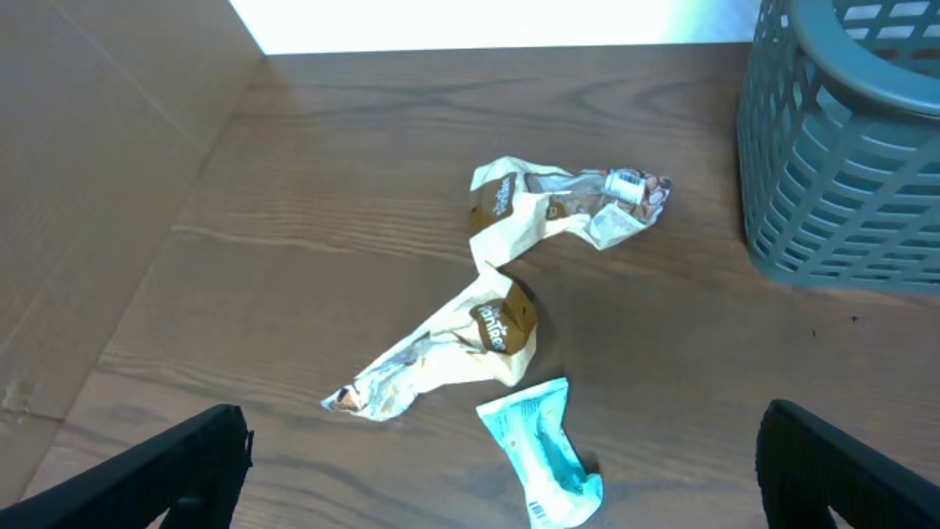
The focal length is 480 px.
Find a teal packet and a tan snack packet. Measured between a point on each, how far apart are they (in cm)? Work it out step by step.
Teal packet: pixel (523, 416), depth ≈ 40.3 cm
Tan snack packet: pixel (472, 346), depth ≈ 44.1 cm
Gap across the image ≈ 6.9 cm
Depth gap = 44.1 − 40.3 = 3.8 cm
Distance = √(gap across the image² + depth gap²) = √(6.9² + 3.8²) = 7.9 cm
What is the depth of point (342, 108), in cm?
69.4
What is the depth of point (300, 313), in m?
0.548
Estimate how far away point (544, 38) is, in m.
0.659
